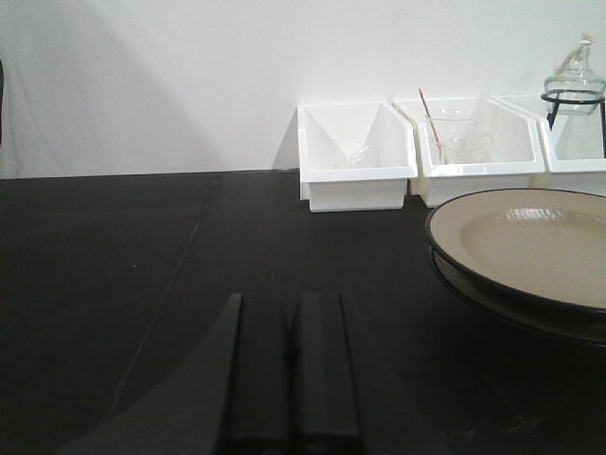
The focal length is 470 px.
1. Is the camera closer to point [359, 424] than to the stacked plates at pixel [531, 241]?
yes
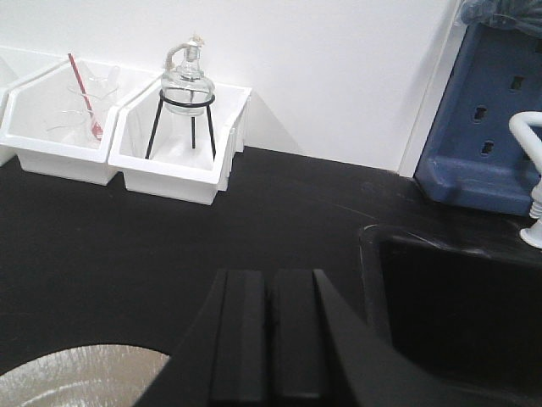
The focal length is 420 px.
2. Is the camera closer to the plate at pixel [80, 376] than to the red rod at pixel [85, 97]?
yes
